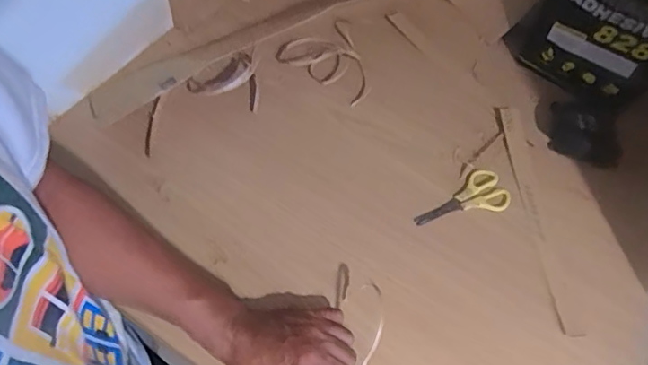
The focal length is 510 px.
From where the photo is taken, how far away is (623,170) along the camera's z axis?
2.116ft

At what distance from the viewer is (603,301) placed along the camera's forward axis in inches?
22.47

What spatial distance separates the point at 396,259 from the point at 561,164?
0.268 meters

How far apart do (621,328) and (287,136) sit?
17.49 inches

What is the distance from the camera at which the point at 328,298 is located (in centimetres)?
55.1

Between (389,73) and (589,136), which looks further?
(389,73)

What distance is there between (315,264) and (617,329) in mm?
339

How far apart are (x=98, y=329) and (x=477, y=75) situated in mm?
584

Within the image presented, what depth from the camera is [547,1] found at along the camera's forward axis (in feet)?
2.198

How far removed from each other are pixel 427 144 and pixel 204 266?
1.052 ft

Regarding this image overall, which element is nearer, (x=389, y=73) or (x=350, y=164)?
(x=350, y=164)

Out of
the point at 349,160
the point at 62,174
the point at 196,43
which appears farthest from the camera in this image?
the point at 196,43

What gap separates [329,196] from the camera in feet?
2.006

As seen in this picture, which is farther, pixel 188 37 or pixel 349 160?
pixel 188 37

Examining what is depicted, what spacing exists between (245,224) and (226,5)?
375 millimetres

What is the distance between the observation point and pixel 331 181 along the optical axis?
62.3cm

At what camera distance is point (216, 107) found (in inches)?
26.41

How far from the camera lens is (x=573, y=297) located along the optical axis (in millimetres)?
570

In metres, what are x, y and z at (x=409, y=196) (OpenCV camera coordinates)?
(0.105, 0.018, 0.622)

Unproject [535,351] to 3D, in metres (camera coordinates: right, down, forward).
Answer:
(0.225, 0.180, 0.541)

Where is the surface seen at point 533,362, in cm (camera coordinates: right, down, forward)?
(22.1, 19.0, 53.5)

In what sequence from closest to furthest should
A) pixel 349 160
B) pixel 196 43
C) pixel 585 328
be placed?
pixel 585 328 → pixel 349 160 → pixel 196 43

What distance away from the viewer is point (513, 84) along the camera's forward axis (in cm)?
72.7
